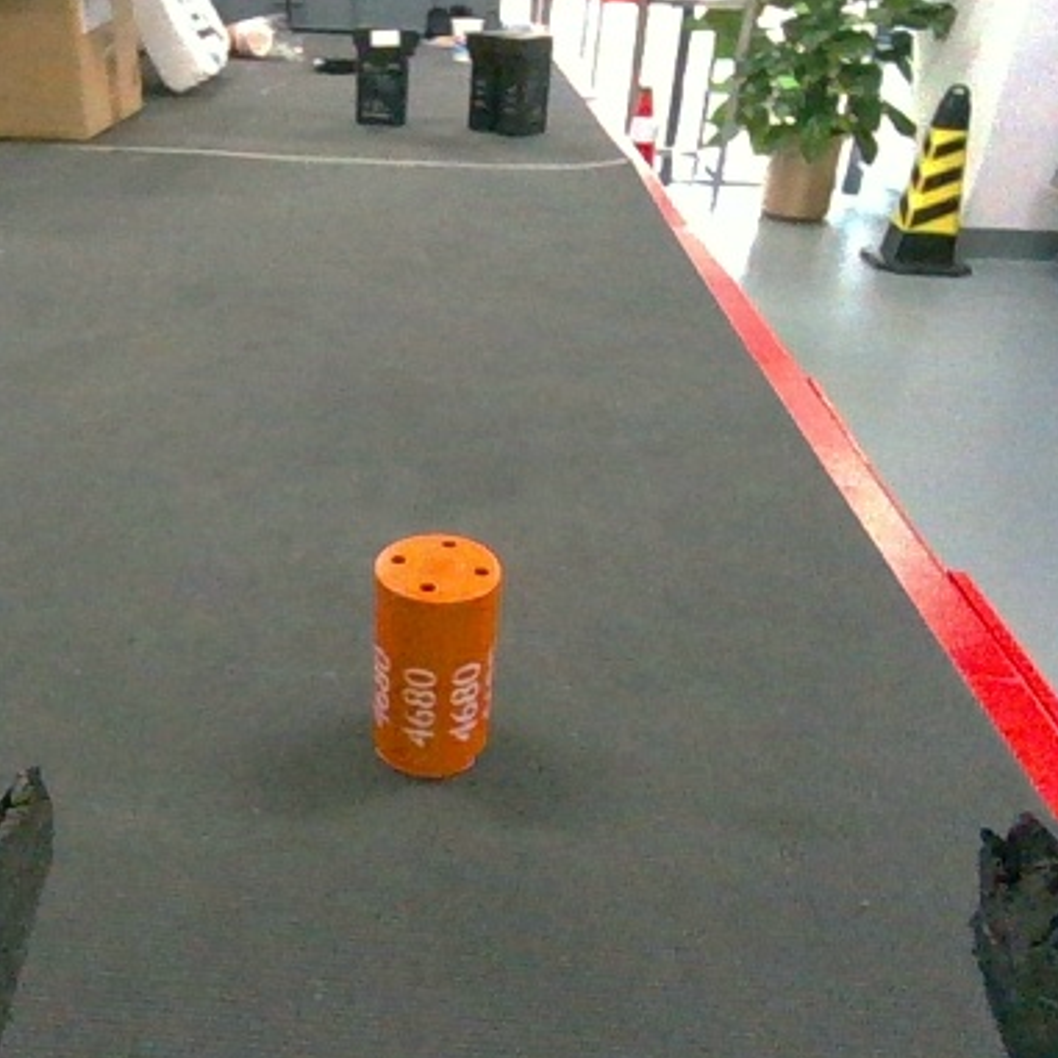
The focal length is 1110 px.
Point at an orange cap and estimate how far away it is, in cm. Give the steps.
Location: (437, 653)
Edge pixels: (438, 534), (438, 778)
Size in pixels = 778 - 534 = 244 px
Real size: about 8.9 cm
Distance = focal length * real size / size in pixels = 1110 * 8.9 / 244 = 40.5 cm
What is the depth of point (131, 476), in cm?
61.6
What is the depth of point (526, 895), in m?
0.358
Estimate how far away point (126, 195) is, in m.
1.208
